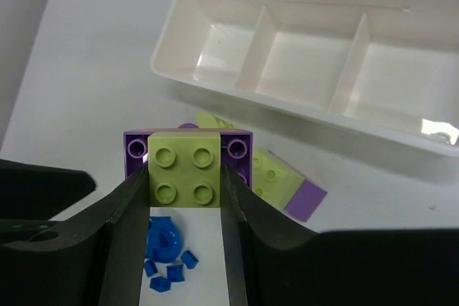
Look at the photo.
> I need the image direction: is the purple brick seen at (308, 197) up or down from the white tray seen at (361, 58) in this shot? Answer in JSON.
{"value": "down"}
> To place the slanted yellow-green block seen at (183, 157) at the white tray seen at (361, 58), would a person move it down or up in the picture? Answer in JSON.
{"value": "up"}
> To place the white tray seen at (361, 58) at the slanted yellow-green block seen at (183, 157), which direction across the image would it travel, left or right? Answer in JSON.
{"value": "left"}
